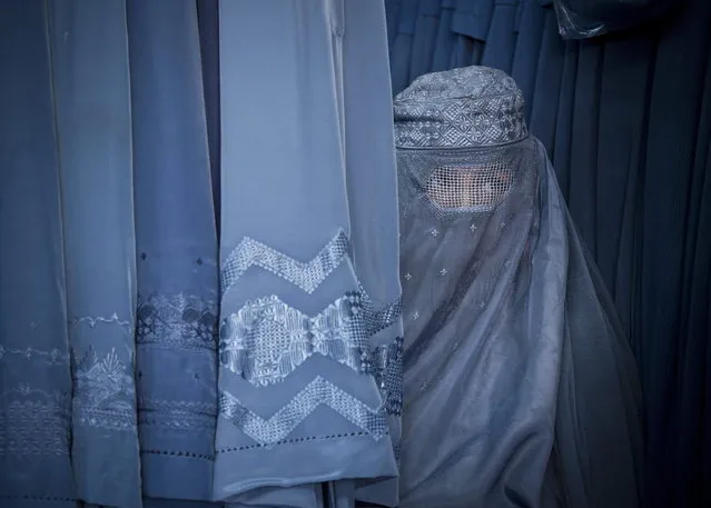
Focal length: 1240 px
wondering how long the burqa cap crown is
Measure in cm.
17 cm.
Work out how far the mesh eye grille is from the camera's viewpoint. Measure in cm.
164 cm.
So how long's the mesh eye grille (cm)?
11 cm.
